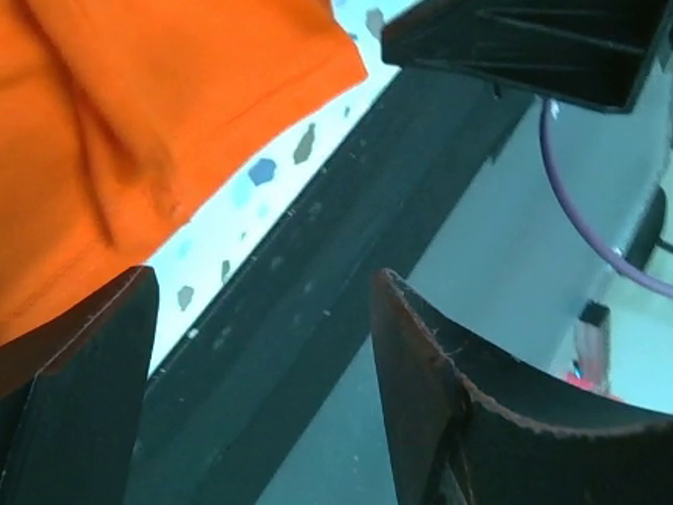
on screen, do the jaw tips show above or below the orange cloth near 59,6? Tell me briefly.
The jaw tips appear below the orange cloth near 59,6 in the photo.
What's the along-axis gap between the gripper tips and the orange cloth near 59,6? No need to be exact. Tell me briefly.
5 centimetres.
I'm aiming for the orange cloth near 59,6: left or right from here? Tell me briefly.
Left!
